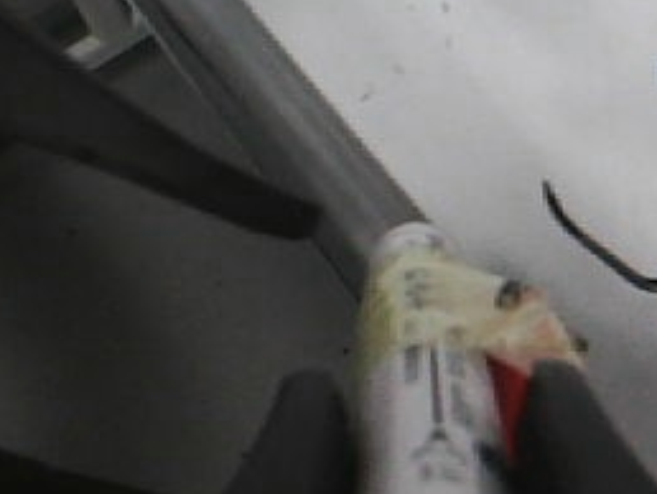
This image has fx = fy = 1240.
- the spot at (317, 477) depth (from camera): 0.09 m
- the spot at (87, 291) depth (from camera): 1.33 m
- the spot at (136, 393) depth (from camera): 1.29 m
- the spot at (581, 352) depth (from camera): 0.26 m
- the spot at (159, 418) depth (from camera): 1.28 m
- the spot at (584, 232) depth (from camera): 0.26 m
